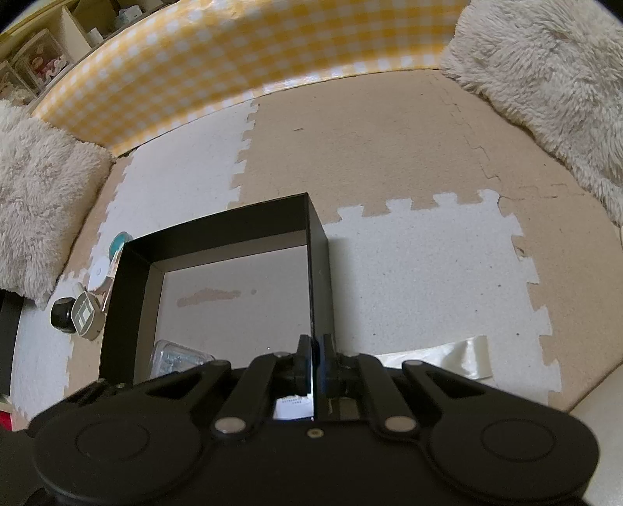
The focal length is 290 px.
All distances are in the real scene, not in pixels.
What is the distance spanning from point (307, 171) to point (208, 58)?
266mm

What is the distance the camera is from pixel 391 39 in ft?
1.082

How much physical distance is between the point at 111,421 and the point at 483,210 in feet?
0.967

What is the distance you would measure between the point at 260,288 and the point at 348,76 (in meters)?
0.372

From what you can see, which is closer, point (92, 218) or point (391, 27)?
point (391, 27)

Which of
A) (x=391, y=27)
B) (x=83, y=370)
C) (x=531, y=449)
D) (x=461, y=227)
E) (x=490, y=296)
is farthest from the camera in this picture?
(x=391, y=27)

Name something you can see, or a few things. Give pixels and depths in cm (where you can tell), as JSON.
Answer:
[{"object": "yellow checked wall", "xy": [234, 66], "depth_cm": 36.4}, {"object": "charger", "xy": [294, 405], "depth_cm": 17.8}, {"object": "black cylinder", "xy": [62, 313]}, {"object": "tape strip", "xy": [448, 358], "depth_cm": 18.9}]

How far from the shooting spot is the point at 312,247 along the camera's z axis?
18.8 cm

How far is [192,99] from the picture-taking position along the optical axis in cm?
42.0

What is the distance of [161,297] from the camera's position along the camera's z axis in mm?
287

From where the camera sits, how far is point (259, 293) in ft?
0.846

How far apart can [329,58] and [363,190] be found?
27.1 cm

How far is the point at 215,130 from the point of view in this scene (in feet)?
1.360

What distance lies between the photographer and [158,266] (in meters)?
0.288

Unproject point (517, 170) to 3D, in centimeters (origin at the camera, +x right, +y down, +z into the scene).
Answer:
(21.7, -10.9, 24.9)

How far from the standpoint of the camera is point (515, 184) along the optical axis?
0.243 metres

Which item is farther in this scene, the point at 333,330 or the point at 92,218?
the point at 92,218

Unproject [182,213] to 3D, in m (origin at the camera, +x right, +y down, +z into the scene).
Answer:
(-0.175, -0.073, 0.341)
